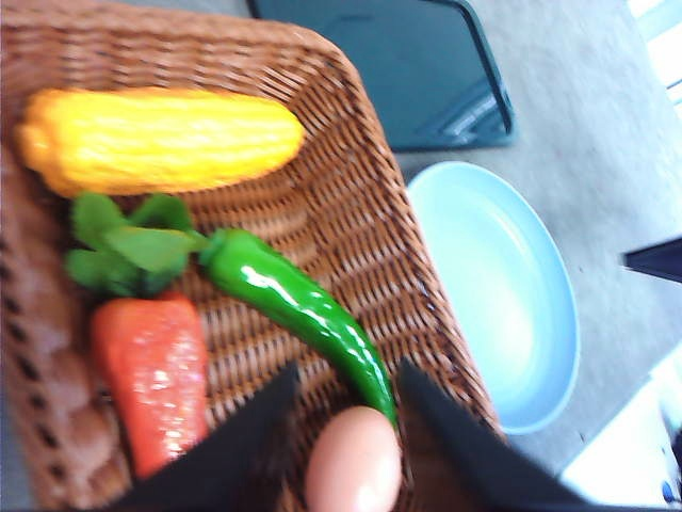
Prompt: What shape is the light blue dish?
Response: Oval

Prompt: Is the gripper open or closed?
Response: The gripper is open, with its two fingers apart.

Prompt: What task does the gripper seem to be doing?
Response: Picking up an egg

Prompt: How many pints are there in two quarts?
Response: Four pints

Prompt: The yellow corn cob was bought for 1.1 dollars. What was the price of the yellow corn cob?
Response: 1.1 dollars

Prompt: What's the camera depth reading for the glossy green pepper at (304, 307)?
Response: approx. 24.0 centimetres

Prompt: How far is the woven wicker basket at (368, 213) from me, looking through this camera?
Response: approx. 27.8 centimetres

